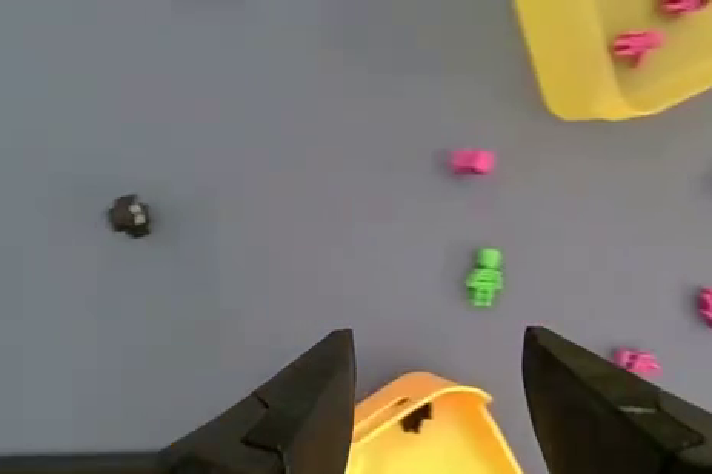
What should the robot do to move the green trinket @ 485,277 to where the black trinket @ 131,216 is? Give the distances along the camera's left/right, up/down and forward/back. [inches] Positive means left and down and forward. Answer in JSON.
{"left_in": 6.9, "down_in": -1.1, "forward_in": -2.5}
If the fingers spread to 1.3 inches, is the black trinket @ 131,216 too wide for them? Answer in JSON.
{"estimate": false}
